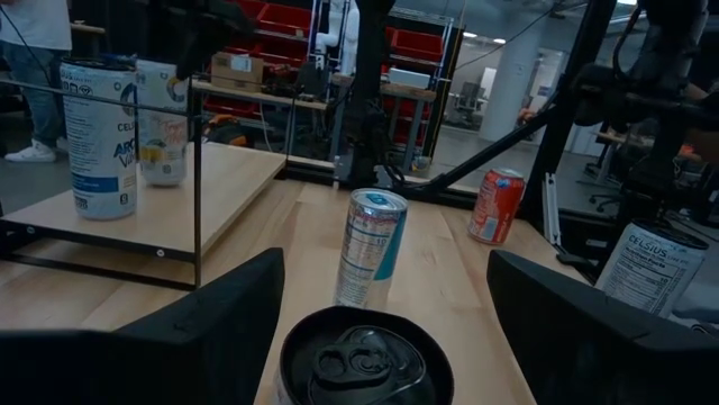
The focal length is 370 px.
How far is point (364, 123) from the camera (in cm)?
70.3
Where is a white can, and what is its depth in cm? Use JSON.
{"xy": [98, 122], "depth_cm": 33.8}
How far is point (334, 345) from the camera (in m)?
0.117
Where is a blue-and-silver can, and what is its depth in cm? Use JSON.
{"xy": [378, 207], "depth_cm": 30.8}
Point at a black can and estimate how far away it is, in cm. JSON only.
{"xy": [361, 359], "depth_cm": 11.5}
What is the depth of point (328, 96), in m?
3.042
